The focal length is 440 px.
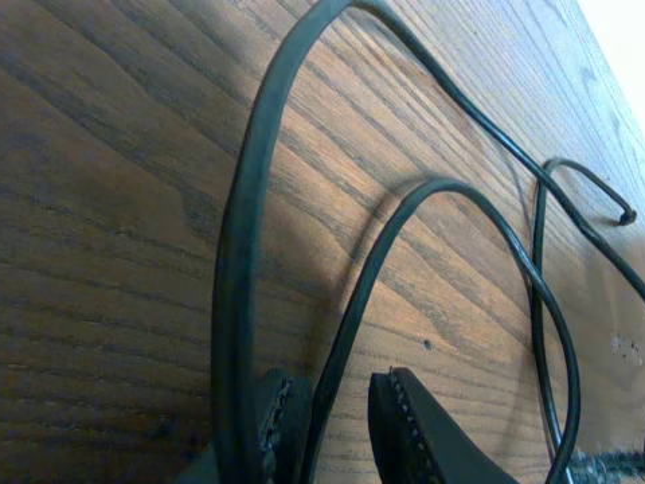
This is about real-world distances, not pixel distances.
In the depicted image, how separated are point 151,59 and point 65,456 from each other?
0.251 ft

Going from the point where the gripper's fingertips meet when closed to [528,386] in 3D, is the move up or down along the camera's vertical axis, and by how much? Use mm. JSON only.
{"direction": "down", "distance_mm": 32}

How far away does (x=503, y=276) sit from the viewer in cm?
19.3

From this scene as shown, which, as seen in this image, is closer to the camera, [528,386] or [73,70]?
[73,70]

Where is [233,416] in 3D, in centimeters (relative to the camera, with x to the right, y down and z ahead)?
(-1.3, 2.6, 6.6)

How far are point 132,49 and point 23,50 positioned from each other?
20 millimetres

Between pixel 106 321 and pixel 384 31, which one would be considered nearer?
pixel 106 321

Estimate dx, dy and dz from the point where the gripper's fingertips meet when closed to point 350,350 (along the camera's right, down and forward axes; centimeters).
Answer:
(0.6, -0.5, 2.1)

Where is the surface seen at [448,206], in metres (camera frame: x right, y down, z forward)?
(0.049, -0.014, 0.170)

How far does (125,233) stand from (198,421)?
0.130 ft

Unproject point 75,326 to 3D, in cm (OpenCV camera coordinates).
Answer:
(-4.2, 1.4, 7.5)

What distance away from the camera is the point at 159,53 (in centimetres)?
9.4

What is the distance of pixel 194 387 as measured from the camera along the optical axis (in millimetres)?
88

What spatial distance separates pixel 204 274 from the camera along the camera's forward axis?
9.4 cm

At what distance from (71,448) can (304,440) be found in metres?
0.05

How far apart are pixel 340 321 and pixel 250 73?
0.227ft

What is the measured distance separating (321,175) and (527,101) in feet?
0.61

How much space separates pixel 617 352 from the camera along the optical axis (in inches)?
11.95

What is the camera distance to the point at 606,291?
30.9 cm

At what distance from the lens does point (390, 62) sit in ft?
0.51

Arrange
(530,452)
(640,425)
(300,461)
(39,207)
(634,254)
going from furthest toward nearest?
(634,254), (640,425), (530,452), (300,461), (39,207)

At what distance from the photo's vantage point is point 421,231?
0.15 metres

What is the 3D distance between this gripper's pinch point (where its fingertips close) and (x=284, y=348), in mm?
17

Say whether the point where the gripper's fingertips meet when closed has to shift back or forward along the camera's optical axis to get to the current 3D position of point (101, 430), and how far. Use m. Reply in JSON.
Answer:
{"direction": "back", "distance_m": 0.020}

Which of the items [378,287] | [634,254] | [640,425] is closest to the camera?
[378,287]

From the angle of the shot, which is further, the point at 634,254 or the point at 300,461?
the point at 634,254

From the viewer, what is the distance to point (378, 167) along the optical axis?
14.2 cm
